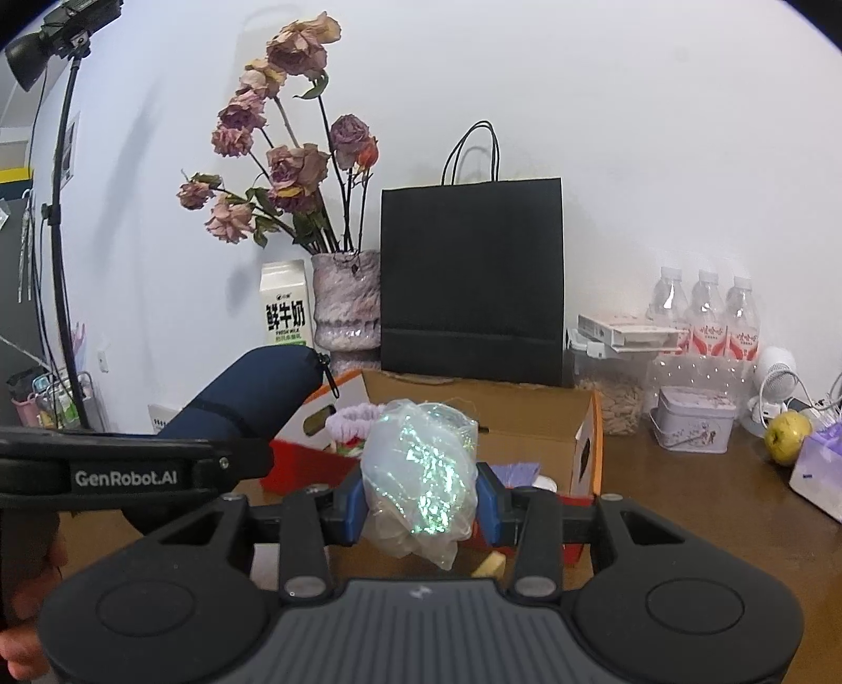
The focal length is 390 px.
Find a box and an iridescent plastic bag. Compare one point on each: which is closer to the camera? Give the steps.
Box: at (691, 419), depth: about 40.0 cm
Iridescent plastic bag: at (419, 454), depth: about 13.0 cm
Comparison: 13.0 < 40.0
Answer: iridescent plastic bag
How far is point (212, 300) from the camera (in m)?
0.828
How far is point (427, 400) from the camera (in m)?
0.531
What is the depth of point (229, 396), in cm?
18.1
